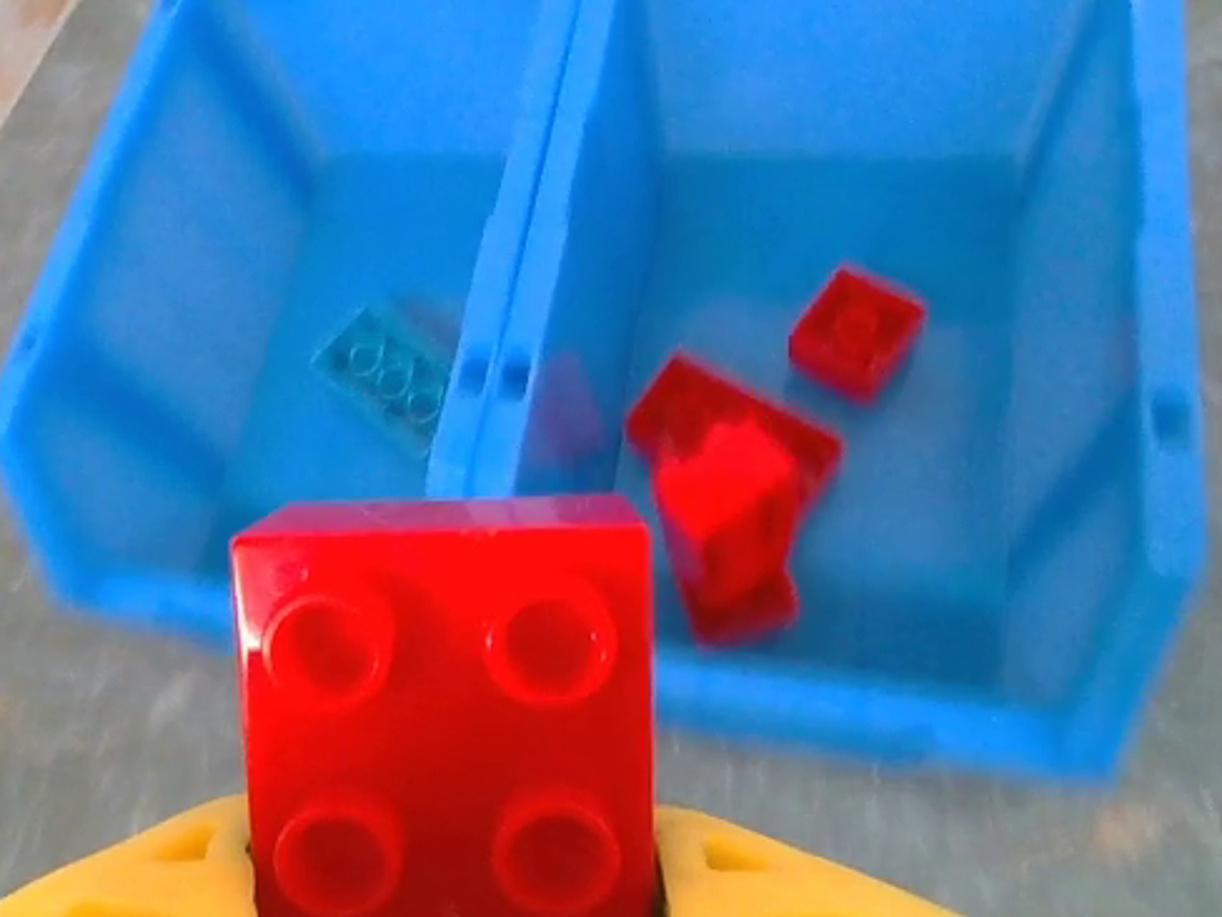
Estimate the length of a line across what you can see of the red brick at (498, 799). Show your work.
Real size: about 3.1 cm
Edges: (248, 806), (656, 795)
Size in pixels = sqrt((656 - 248)^2 + (806 - 795)^2) = 408 px
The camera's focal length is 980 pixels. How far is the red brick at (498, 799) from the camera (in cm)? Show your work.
Distance = focal length * real size / size in pixels = 980 * 3.1 / 408 = 7.4 cm
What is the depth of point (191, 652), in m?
0.36
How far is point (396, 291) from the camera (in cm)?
40.0
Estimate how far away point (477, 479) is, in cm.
23.5
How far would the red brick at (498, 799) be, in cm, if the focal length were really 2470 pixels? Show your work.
Distance = focal length * real size / size in pixels = 2470 * 3.1 / 408 = 18.8 cm
